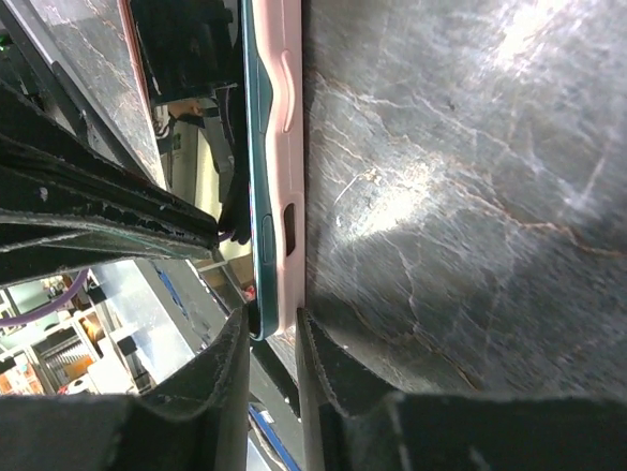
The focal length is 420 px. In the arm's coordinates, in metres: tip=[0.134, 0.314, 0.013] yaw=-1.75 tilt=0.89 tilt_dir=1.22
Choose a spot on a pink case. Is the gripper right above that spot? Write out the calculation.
Pink case: pixel (278, 18)
Spot straight below the gripper: (276, 317)
Error right in the picture ≈ 0.004 m
Error up in the picture ≈ 0.095 m
Picture right, in the arm's axes = (cos(yaw), sin(yaw)) = (cos(-1.75), sin(-1.75)) = (-0.178, -0.984)
Picture up, in the arm's axes = (-sin(yaw), cos(yaw)) = (0.984, -0.178)
Move = error right × picture right + error up × picture up = 0.004 × (-0.178, -0.984) + 0.095 × (0.984, -0.178) = (0.093, -0.021) m
New position = tip + move = (0.134, 0.314) + (0.093, -0.021) = (0.227, 0.293) m
Distance to move = √(0.093² + (-0.021)²) = 0.095 m
Lined up (within 0.02 m)? 0.095 ≥ 0.02, so no
